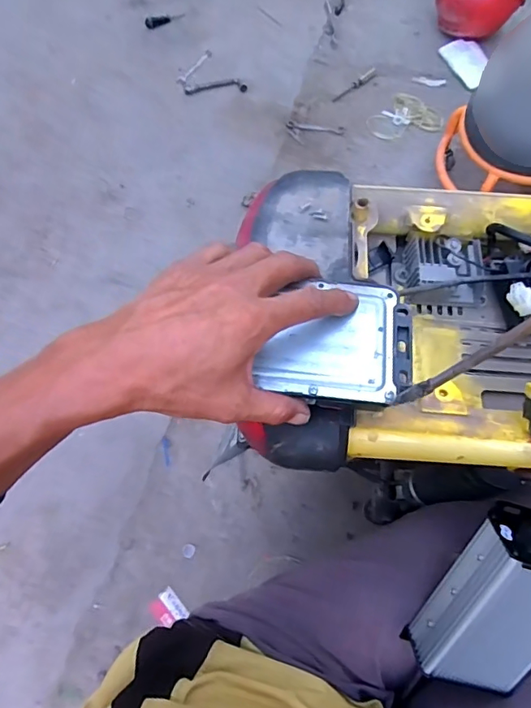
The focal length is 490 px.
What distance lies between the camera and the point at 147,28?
1.390 m

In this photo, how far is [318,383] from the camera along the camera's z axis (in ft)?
1.097

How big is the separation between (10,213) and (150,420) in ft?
1.953

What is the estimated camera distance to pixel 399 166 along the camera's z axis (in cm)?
117.8

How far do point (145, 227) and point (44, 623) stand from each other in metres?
0.810

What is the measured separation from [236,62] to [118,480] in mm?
1113

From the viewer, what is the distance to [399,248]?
1.604 feet

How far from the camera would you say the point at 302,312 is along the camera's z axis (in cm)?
31.0

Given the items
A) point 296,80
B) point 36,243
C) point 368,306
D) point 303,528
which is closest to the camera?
point 368,306

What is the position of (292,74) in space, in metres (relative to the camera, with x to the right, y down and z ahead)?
(0.072, -0.745, 1.309)

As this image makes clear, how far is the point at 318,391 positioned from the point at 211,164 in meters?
1.021

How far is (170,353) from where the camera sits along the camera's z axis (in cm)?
28.5

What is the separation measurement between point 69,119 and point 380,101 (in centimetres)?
81.3

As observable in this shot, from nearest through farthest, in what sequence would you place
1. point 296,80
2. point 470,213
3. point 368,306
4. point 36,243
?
point 368,306, point 470,213, point 36,243, point 296,80

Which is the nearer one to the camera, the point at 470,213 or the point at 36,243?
the point at 470,213

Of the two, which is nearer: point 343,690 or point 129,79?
point 343,690

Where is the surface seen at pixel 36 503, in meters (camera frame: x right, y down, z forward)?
(-0.420, 0.274, 0.898)

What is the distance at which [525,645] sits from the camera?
42.8cm

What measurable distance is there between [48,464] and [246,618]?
0.572m

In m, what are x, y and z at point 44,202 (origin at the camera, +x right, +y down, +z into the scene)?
(-0.505, -0.346, 1.121)

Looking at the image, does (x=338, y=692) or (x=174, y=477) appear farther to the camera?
(x=174, y=477)

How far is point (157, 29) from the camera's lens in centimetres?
138.3

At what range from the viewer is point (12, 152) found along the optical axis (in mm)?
1205
